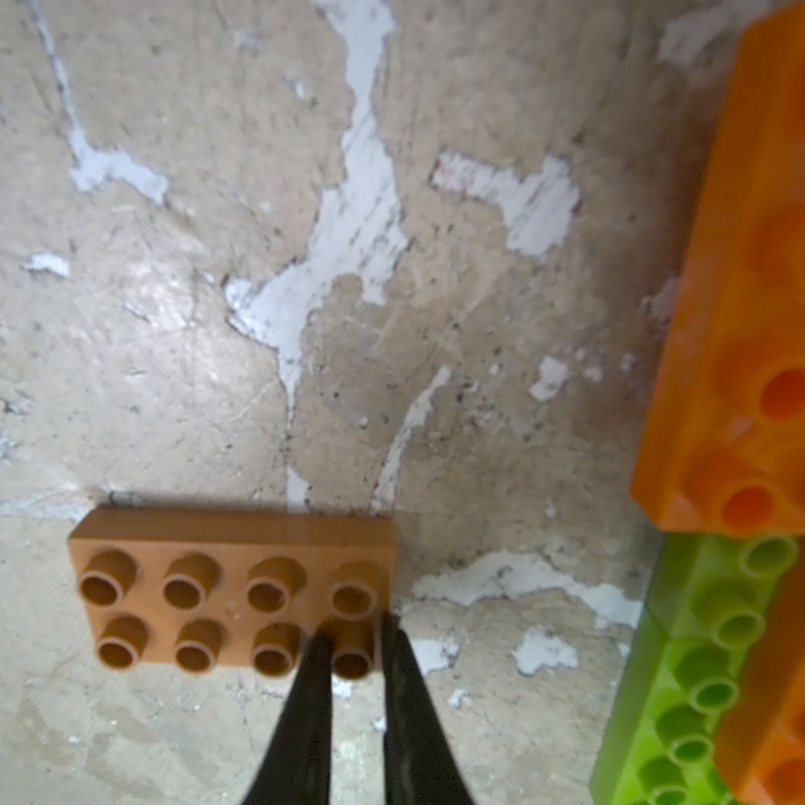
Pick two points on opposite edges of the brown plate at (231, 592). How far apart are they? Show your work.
Real size ≈ 3.2 cm
Edge pixels: (225, 665), (233, 508)
Size in the image = √((233 − 225)² + (665 − 508)²) = 157 px
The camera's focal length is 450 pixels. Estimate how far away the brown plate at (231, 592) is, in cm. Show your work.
Distance from the camera = focal length × real size / size in the image = 450 × 3.2 / 157 = 9.2 cm
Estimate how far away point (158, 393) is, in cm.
8.7
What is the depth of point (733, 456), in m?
0.07
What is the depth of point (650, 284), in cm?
7.6
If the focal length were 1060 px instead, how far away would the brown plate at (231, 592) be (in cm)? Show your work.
Distance from the camera = focal length × real size / size in the image = 1060 × 3.2 / 157 = 21.6 cm
